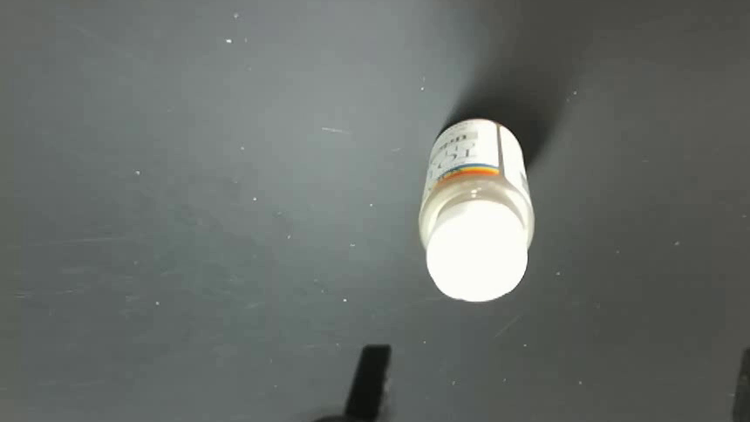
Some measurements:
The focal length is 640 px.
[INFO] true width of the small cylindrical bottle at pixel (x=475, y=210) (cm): 4.8
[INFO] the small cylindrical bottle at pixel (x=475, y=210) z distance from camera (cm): 25.5
